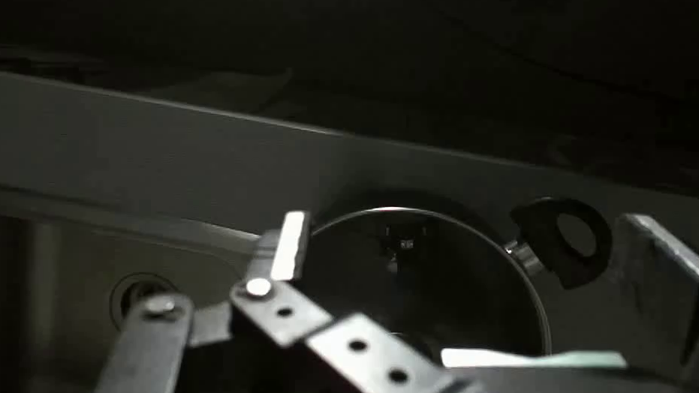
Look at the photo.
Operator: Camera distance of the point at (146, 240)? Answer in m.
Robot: 0.599 m
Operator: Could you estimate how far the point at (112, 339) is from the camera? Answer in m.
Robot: 0.890 m
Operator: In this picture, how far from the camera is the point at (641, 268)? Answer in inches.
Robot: 5.7 in
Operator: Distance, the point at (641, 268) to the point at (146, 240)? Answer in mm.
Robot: 542 mm
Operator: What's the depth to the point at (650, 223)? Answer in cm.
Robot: 14.8 cm
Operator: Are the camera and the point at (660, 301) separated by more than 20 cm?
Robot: no
